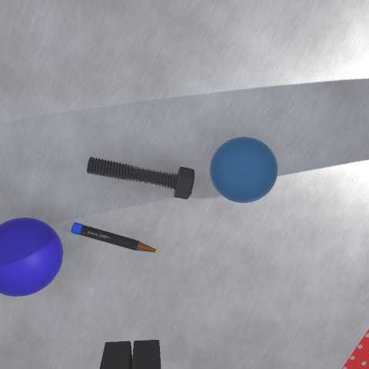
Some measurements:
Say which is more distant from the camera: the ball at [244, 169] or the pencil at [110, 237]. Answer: The pencil.
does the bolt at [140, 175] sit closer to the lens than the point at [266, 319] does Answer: Yes.
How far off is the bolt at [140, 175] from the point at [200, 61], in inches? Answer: 4.5 in.
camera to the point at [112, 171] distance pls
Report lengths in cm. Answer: 28.0 cm.
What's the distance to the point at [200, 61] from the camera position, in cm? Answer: 28.8 cm.
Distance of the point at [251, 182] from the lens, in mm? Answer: 253 mm.
